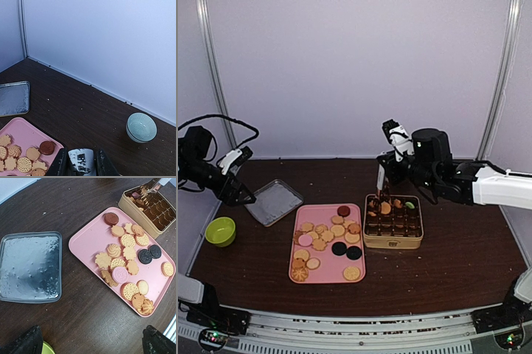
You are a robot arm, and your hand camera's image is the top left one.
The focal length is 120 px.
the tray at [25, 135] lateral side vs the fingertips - Left.
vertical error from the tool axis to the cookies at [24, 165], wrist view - 0.218 metres down.
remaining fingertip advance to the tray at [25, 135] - 0.196 metres.
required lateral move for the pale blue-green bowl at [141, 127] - Right.
